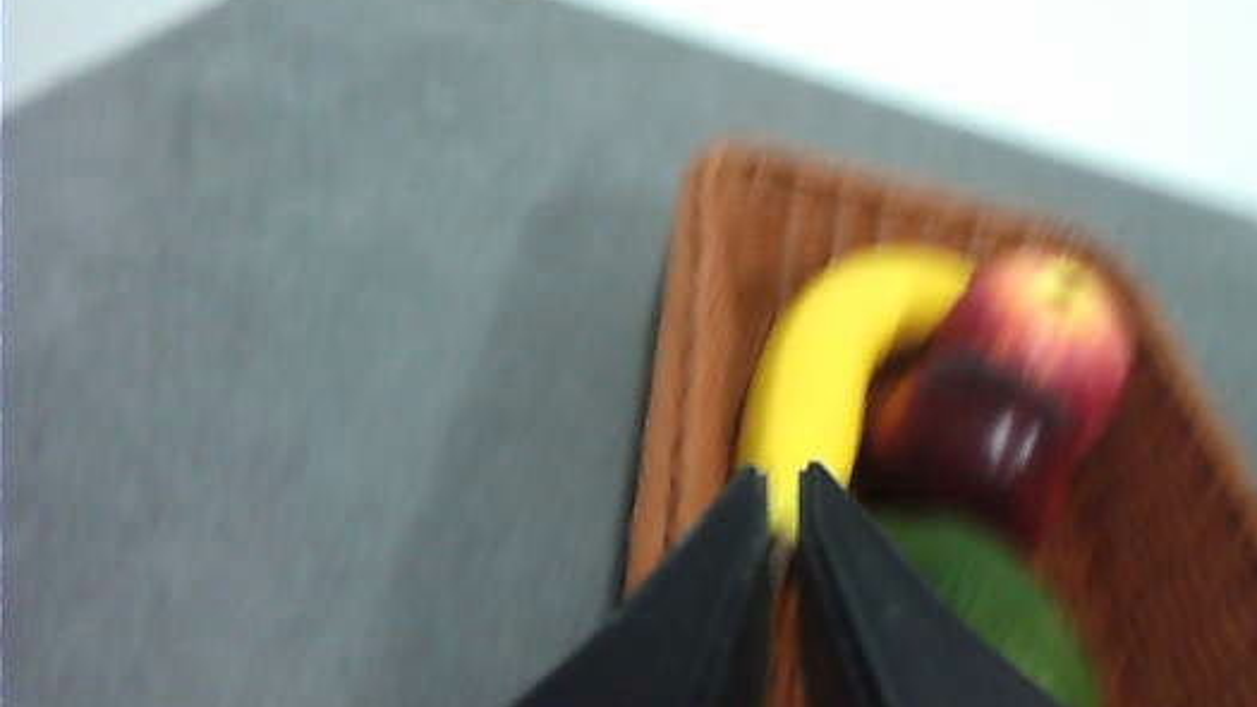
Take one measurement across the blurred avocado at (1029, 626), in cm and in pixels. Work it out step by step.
Real size ~ 6.4 cm
Opposite edges: (916, 513), (1100, 697)
Apparent size = sqrt((1100 - 916)**2 + (697 - 513)**2) = 260 px
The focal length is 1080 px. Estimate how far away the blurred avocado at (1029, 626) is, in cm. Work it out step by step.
Depth = focal length * real size / apparent size = 1080 * 6.4 / 260 = 26.6 cm
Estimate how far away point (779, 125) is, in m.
0.66
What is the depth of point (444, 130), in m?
0.53
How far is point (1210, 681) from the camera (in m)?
0.31
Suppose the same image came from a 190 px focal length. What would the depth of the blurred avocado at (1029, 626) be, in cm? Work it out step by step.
Depth = focal length * real size / apparent size = 190 * 6.4 / 260 = 4.7 cm
